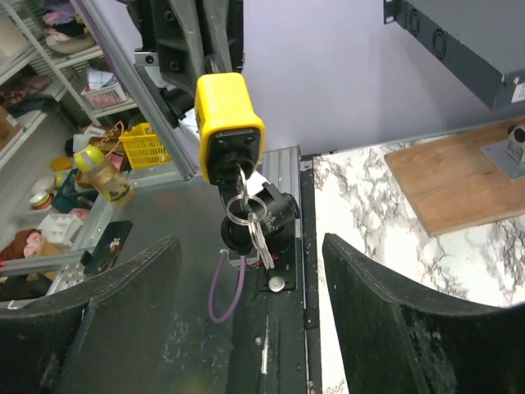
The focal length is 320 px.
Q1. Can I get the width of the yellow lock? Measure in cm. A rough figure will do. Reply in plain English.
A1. The span of the yellow lock from edge to edge is 3cm.

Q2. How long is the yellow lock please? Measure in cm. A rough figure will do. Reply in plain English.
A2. Physically, the yellow lock is about 5cm in length.

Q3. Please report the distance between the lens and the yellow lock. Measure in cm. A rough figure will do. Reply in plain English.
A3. The yellow lock is at a depth of 14cm.

